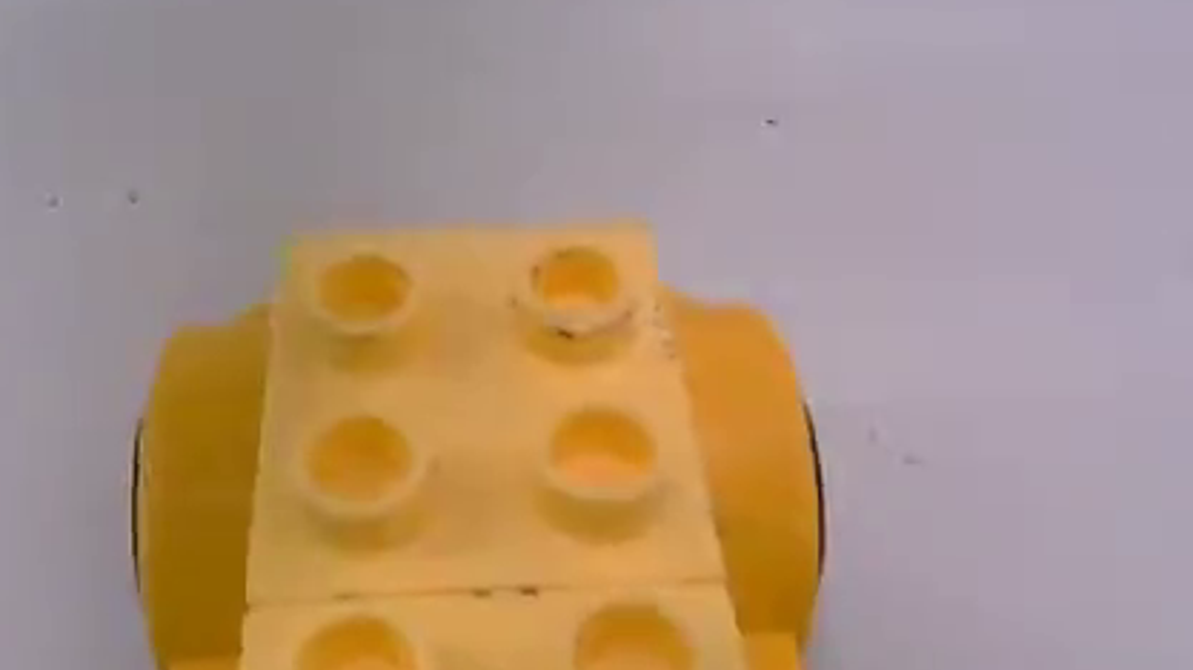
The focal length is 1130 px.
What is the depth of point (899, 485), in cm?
12.8
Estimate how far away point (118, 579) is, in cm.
12.1
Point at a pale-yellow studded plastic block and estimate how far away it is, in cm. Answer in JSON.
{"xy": [479, 408], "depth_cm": 8.3}
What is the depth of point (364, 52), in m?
0.188
